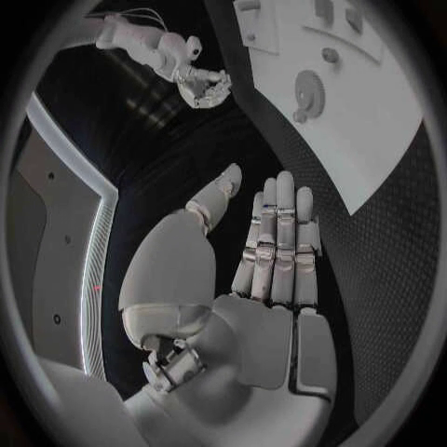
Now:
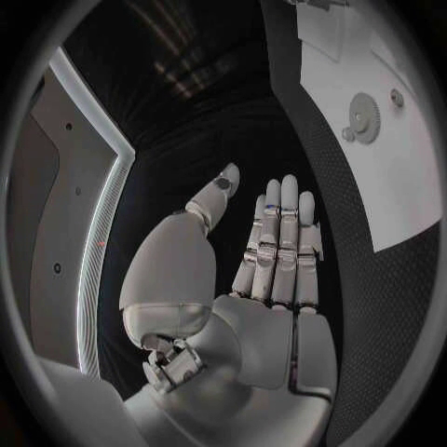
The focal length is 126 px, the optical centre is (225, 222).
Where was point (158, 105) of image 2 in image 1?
[134, 141]
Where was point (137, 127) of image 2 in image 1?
[117, 165]
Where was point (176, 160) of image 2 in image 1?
[158, 190]
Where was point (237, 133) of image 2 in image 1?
[211, 151]
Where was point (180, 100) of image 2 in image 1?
[154, 131]
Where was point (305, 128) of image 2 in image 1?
[267, 126]
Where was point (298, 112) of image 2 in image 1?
[259, 114]
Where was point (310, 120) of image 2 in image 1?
[269, 118]
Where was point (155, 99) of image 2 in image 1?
[130, 135]
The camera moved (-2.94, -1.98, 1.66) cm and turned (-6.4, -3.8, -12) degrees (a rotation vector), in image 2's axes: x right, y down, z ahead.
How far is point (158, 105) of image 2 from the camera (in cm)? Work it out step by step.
Same point in image 1: (134, 141)
Lens distortion: too large to triangulate
Estimated depth ≈ 76.6 cm
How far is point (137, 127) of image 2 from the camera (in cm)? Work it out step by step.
Same point in image 1: (117, 165)
Lens distortion: too large to triangulate
Estimated depth ≈ 86.4 cm
